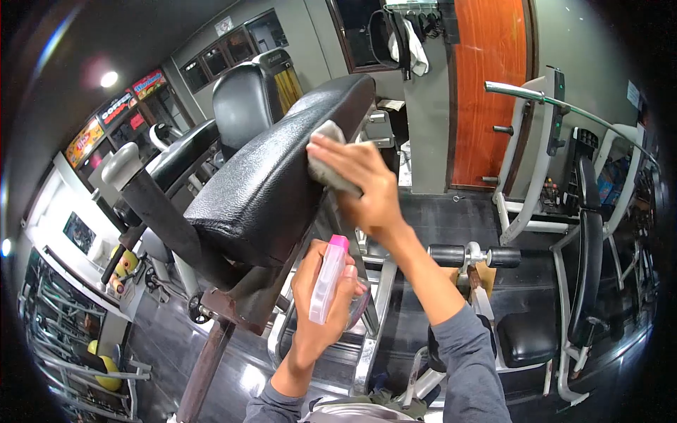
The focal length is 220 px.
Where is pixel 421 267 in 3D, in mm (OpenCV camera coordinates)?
(113, 60, 269)

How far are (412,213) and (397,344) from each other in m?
1.203

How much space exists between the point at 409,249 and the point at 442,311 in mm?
117

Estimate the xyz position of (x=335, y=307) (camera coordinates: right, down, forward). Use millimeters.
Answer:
(-1, 80, 192)

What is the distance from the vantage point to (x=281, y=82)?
1663 mm

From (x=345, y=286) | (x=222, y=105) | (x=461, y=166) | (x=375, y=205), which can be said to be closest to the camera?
(x=345, y=286)

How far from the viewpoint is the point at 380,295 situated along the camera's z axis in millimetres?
1280

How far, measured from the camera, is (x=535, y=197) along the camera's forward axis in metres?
0.886

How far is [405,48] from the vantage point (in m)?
0.866

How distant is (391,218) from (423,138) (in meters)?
1.462

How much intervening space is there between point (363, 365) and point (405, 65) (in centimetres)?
169.1

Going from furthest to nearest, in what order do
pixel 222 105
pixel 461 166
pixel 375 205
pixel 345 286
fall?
pixel 461 166 > pixel 222 105 > pixel 375 205 > pixel 345 286

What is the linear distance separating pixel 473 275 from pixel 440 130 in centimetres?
104.3

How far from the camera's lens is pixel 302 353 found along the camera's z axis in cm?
22.5

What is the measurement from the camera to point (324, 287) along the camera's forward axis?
195 mm

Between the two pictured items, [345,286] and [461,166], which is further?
[461,166]

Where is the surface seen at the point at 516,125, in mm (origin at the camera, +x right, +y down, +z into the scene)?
(1211, -650, 960)

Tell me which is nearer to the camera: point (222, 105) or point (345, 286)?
point (345, 286)

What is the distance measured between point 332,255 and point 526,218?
1.451 m

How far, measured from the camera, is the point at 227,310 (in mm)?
186

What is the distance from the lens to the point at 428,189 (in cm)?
184.7

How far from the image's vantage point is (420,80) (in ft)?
3.586
